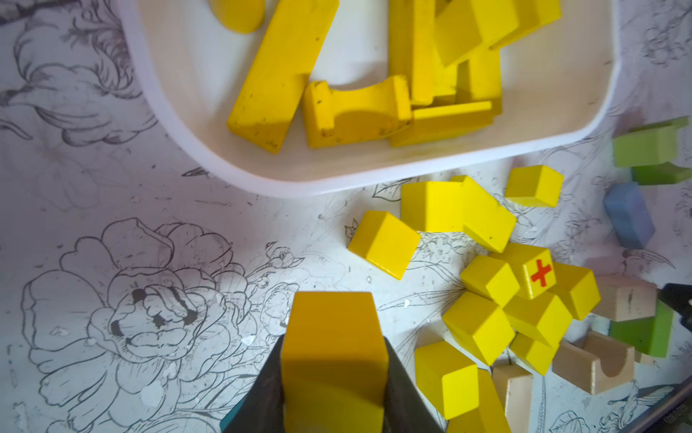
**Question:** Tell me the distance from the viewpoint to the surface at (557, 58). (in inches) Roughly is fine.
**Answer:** Looks like 6in.

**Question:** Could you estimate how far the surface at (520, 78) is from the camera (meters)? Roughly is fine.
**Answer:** It's about 0.18m away.

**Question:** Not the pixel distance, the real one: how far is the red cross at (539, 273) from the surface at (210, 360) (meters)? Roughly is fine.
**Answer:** About 0.23m apart.

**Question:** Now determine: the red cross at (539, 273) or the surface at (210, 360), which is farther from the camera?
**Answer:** The red cross at (539, 273) is further away.

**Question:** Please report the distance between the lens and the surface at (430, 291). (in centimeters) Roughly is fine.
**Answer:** Estimated at 19cm.

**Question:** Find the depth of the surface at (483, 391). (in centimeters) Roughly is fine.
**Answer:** 19cm, roughly.

